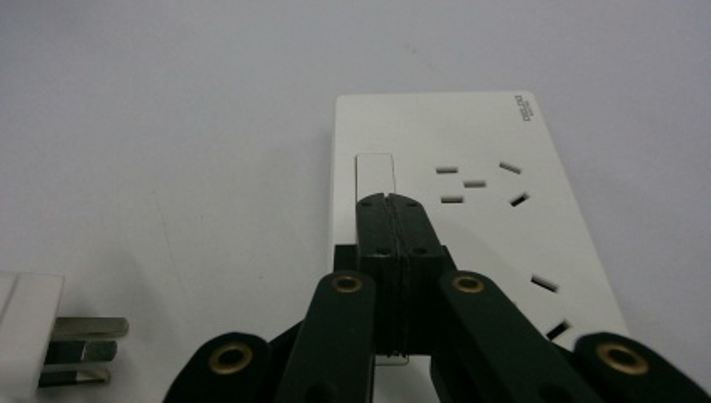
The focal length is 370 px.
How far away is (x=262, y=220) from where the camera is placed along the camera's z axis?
15.2cm

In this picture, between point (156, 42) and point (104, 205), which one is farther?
point (156, 42)

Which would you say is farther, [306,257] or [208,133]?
[208,133]

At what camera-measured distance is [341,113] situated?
151 mm

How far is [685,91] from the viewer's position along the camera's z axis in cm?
18.6

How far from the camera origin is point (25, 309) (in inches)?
4.01

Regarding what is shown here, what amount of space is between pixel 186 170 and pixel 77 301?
0.066m

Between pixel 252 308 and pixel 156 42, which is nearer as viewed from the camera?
pixel 252 308

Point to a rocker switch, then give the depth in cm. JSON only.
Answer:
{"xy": [374, 173], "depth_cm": 13.3}

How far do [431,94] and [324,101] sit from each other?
2.34 inches

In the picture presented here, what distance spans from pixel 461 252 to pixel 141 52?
8.54 inches

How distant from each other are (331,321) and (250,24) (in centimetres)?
22.2

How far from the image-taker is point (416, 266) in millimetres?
76

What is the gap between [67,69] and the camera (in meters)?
0.209

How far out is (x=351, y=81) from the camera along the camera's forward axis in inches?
7.74

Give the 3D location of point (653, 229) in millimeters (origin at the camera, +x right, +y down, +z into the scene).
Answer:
(119, 11, 145)

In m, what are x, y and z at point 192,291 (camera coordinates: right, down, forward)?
(-0.061, 0.034, 0.136)

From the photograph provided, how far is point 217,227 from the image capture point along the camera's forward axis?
0.494 feet
